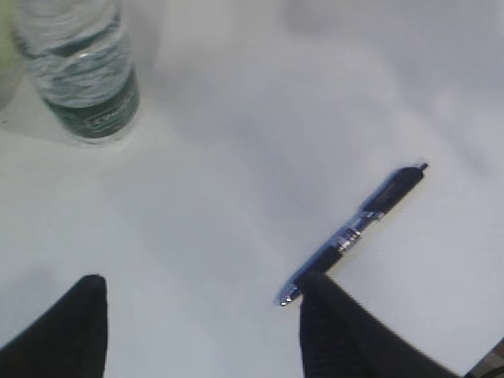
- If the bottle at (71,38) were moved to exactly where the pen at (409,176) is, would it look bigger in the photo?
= no
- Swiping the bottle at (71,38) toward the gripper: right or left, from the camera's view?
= right
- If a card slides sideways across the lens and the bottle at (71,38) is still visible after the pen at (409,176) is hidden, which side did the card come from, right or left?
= right
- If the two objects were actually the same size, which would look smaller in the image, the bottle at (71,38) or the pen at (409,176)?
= the pen
